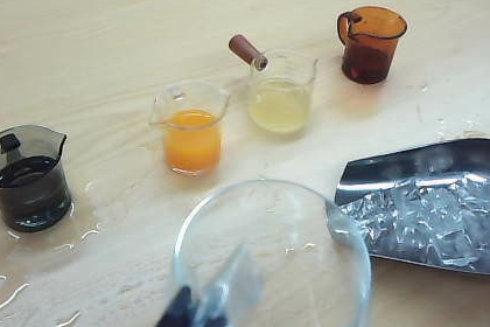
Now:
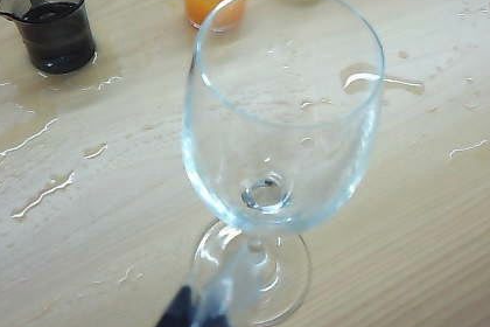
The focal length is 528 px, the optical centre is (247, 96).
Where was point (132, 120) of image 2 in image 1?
[109, 281]
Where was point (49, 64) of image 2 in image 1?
[22, 223]
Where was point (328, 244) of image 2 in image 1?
out of view
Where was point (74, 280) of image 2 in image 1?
out of view
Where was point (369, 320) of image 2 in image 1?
out of view
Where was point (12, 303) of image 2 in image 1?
out of view
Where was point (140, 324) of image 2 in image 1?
out of view
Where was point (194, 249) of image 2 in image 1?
out of view
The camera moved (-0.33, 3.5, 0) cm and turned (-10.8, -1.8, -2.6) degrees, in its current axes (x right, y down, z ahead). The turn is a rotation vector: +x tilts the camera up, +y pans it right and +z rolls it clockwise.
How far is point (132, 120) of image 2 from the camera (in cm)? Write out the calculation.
In image 1: (109, 281)
Lens distortion: small
Corrected for the turn = (109, 281) rotated by (10.8, 1.8, 2.6) degrees = (127, 168)
Shift in y = 168 - 120 = 48 px
Pixels from centre = 168 - 96 = 72 px
Depth = (focal length * move down - pixels from centre * move ahead) / shift = (528 * 3.5 - 72 * 0) / 48 = (1848 - 0) / 48 = 1848 / 48 = 38.5 cm
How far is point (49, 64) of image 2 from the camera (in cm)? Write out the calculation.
In image 1: (22, 223)
Lens distortion: small
Corrected for the turn = (22, 223) rotated by (10.8, 1.8, 2.6) degrees = (44, 111)
Shift in y = 111 - 64 = 47 px
Pixels from centre = 111 - 96 = 15 px
Depth = (focal length * move down - pixels from centre * move ahead) / shift = (528 * 3.5 - 15 * 0) / 47 = (1848 - 0) / 47 = 1848 / 47 = 39.3 cm
